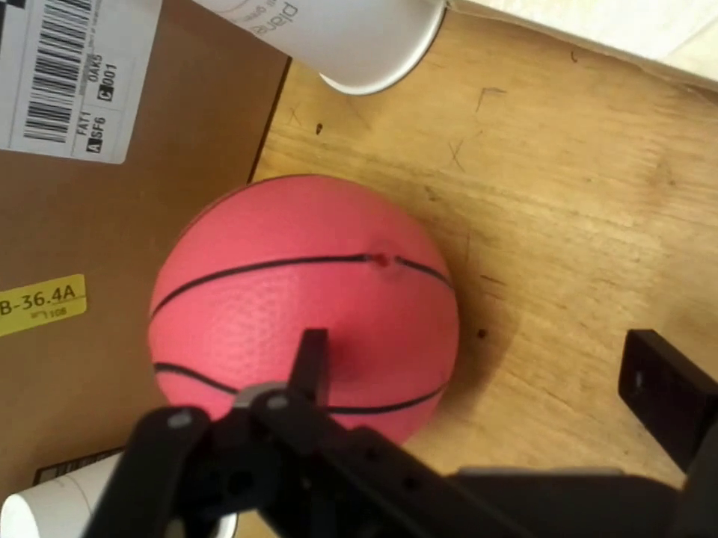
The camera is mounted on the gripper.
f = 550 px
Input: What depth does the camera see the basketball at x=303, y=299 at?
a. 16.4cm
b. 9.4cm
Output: a
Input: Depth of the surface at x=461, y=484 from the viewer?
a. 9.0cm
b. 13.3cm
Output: a
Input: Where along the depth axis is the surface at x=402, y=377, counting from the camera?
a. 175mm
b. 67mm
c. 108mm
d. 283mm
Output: a
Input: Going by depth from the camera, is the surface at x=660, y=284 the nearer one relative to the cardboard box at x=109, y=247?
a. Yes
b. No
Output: a
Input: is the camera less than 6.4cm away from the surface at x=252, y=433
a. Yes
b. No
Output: b
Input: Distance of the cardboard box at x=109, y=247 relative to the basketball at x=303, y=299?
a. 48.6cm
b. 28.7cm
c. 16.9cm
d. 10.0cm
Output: c
